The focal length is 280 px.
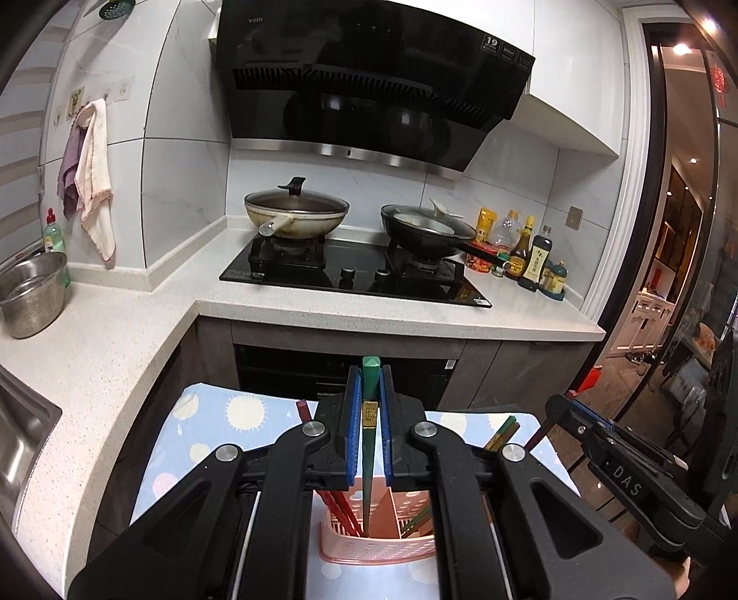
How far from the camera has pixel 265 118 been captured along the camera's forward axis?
0.778 m

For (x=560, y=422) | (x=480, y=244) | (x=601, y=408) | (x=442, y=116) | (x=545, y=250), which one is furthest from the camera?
(x=601, y=408)

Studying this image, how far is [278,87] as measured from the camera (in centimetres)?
67.8

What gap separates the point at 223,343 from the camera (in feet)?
2.056

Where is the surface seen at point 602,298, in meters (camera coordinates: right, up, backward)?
(0.898, 0.004, -0.822)

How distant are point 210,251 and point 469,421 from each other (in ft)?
2.812

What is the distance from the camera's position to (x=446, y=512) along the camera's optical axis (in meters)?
0.048

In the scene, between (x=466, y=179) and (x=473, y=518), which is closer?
(x=473, y=518)

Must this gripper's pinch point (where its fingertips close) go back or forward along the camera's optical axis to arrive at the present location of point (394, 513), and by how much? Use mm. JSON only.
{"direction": "forward", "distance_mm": 85}

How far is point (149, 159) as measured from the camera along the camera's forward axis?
0.424m

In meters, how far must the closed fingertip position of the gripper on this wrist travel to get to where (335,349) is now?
0.550

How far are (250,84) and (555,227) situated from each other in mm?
1383

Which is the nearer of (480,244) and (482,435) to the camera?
(482,435)

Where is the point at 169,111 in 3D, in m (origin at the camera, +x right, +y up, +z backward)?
(-0.470, 0.441, -0.425)

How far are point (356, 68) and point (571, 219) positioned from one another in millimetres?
1064

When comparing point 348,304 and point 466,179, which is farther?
point 466,179

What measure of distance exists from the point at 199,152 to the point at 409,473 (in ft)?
3.077

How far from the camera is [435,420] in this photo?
17.11 inches

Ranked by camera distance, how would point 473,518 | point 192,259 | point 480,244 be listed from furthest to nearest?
point 480,244 → point 192,259 → point 473,518

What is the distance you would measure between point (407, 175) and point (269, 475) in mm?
1144

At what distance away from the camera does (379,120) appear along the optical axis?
0.820 meters

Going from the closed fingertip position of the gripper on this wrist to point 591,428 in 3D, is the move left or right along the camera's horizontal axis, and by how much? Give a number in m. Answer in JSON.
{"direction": "right", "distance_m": 0.131}

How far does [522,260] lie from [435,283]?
472 mm

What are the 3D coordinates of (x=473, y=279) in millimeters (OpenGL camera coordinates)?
(380, 74, -991)

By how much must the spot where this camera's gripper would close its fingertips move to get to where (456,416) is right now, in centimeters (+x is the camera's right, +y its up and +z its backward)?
(15.3, -17.1, -32.5)

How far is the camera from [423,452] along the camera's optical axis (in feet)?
0.242

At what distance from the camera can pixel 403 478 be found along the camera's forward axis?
6.6 centimetres
